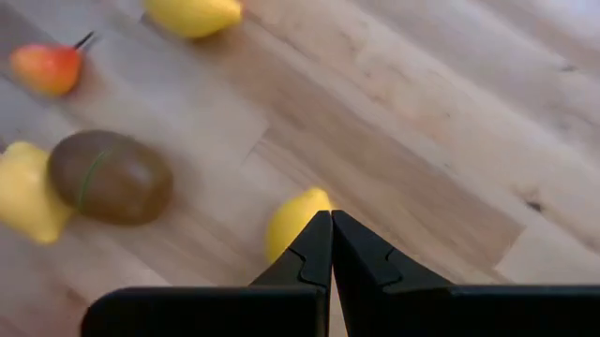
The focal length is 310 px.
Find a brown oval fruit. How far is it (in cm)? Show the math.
Position in the image: (111, 176)
Edges: (98, 219), (123, 135)
Apparent span = sqrt((123 - 98)^2 + (219 - 135)^2) = 88 px
Physical span: about 5.0 cm
Distance = focal length * physical span / apparent span = 310 * 5.0 / 88 = 17.6 cm
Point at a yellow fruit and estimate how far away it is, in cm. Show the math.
Position in the image: (292, 216)
Edges: (266, 244), (323, 191)
Apparent span = sqrt((323 - 266)^2 + (244 - 191)^2) = 78 px
Physical span: about 4.5 cm
Distance = focal length * physical span / apparent span = 310 * 4.5 / 78 = 17.9 cm
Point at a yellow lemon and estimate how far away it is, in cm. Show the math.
Position in the image: (36, 213)
Edges: (36, 147), (36, 241)
Apparent span = 241 - 147 = 94 px
Physical span: about 5.7 cm
Distance = focal length * physical span / apparent span = 310 * 5.7 / 94 = 18.8 cm
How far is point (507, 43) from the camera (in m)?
0.19
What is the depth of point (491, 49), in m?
0.19
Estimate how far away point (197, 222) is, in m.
0.20
